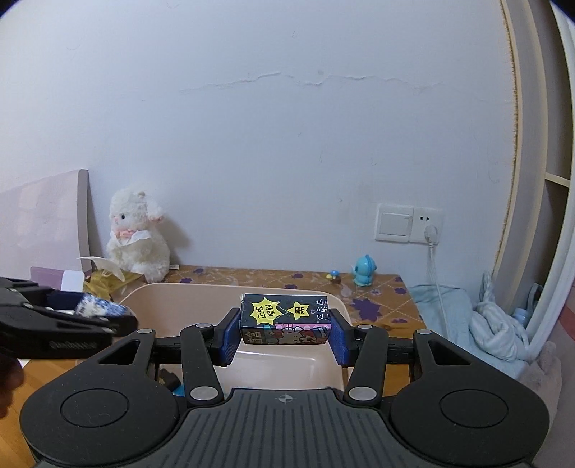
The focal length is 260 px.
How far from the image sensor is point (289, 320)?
0.428 feet

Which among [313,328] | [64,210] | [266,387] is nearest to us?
[313,328]

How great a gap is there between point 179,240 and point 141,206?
0.495 feet

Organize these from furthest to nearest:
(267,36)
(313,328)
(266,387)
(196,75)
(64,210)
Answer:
(64,210)
(196,75)
(267,36)
(266,387)
(313,328)

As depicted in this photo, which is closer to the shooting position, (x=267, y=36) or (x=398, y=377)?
(x=398, y=377)

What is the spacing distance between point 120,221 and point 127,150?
0.201m

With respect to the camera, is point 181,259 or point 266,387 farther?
point 181,259

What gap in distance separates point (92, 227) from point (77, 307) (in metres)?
0.630

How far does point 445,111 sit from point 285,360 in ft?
2.040

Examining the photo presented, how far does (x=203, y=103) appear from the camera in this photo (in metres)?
0.523

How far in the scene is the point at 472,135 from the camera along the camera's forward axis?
0.485m

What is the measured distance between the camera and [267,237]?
64.2 cm

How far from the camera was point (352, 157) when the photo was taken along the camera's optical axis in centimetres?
54.8

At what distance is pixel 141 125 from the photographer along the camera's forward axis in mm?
549

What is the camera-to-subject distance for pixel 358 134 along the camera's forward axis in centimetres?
52.6

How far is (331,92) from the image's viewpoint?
0.494m

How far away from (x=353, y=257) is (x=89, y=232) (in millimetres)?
790

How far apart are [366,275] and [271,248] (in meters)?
0.236

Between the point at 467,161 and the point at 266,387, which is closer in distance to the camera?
the point at 266,387

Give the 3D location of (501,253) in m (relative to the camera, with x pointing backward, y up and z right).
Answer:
(-0.577, 0.003, 0.619)

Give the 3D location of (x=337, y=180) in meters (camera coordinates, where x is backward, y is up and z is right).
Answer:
(-0.573, 0.163, 0.119)

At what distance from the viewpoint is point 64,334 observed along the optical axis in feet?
0.369

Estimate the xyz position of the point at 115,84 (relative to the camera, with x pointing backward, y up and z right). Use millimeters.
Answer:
(-501, 452, -449)
